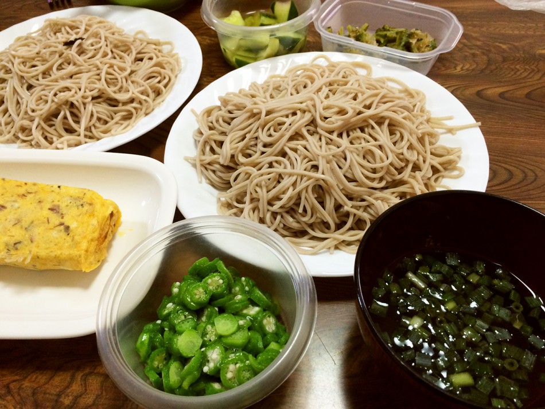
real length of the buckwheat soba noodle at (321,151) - 22 centimetres
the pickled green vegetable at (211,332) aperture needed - 8 centimetres
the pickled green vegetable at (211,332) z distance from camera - 28 centimetres
